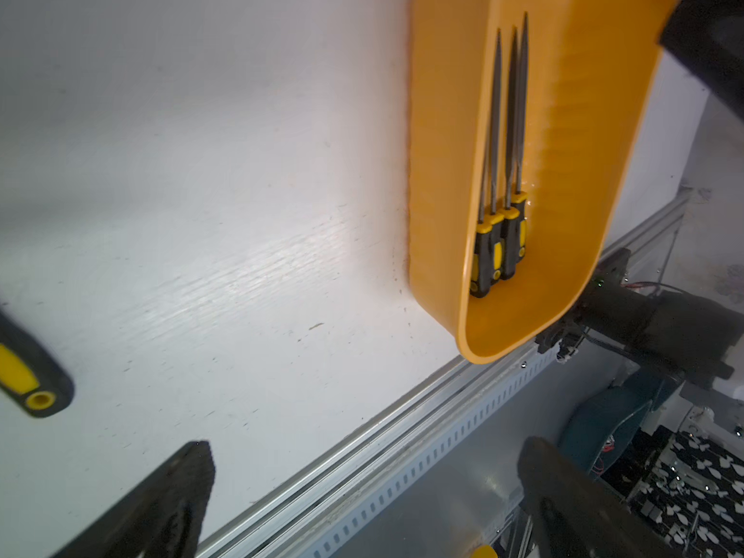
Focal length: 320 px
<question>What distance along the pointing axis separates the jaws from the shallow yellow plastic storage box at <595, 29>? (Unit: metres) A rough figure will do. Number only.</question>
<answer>0.22</answer>
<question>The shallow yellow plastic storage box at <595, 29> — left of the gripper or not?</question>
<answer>No</answer>
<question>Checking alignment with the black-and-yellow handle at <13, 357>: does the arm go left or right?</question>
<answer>left</answer>
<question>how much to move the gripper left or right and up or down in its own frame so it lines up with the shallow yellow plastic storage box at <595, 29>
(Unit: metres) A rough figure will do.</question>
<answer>right: 0.16, then up: 0.13</answer>
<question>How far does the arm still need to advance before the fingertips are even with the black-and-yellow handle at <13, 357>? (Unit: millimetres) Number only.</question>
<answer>34</answer>
